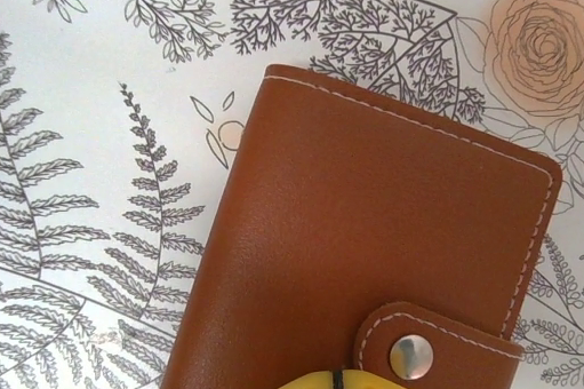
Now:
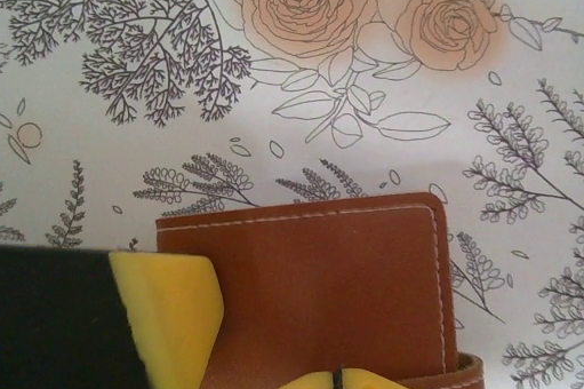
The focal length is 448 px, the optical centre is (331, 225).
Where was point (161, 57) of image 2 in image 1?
[395, 81]
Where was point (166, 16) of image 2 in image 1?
[407, 38]
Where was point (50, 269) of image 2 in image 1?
on the gripper
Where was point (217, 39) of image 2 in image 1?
[456, 76]
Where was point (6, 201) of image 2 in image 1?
[191, 207]
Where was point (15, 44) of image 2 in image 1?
[234, 26]
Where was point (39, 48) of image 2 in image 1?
[261, 38]
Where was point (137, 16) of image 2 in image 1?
[377, 30]
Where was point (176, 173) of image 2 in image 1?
hidden
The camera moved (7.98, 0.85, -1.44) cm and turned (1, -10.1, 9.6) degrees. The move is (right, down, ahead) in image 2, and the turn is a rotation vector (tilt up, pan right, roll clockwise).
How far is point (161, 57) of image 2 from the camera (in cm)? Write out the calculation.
Same point in image 1: (395, 81)
Lens distortion: small
Without the rotation = (395, 81) rotated by (-1, 10.1, -9.6) degrees = (452, 69)
Disparity in x = 452 - 161 = 291 px
Pixels from centre = 452 - 331 = 121 px
Depth = (focal length * move right - pixels from centre * move ahead) / disparity = (448 * 7.98 - 121 * (-1.44)) / 291 = (3575.04 - (-174.24)) / 291 = 3749.28 / 291 = 12.9 cm
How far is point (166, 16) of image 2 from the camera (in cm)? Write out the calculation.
Same point in image 1: (407, 38)
Lens distortion: small
Without the rotation = (407, 38) rotated by (-1, 10.1, -9.6) degrees = (457, 23)
Disparity in x = 457 - 166 = 291 px
Pixels from centre = 457 - 331 = 126 px
Depth = (focal length * move right - pixels from centre * move ahead) / disparity = (448 * 7.98 - 126 * (-1.44)) / 291 = (3575.04 - (-181.44)) / 291 = 3756.48 / 291 = 12.9 cm
